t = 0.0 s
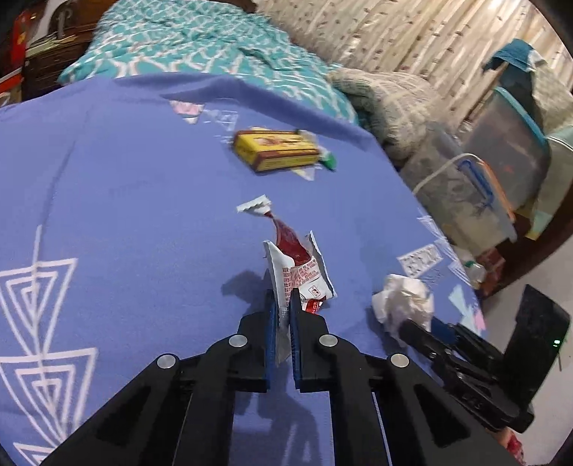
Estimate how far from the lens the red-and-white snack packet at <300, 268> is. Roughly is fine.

140 millimetres

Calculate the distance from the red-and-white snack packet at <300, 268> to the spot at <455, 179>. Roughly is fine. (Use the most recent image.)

692 millimetres

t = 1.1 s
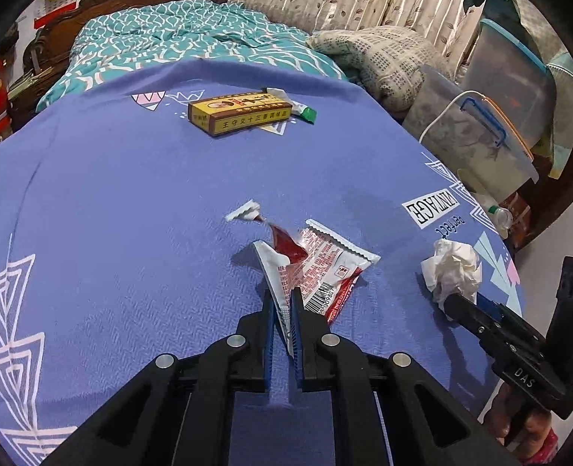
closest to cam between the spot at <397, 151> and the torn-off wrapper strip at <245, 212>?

the torn-off wrapper strip at <245, 212>

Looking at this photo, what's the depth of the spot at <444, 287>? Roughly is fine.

145 millimetres

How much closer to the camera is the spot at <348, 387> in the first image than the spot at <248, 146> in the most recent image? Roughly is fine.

167 millimetres

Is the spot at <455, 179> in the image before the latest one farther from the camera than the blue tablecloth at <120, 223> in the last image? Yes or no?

yes

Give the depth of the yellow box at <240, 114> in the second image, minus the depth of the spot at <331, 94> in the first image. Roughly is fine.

-443 millimetres

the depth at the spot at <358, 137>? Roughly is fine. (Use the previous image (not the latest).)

514 millimetres

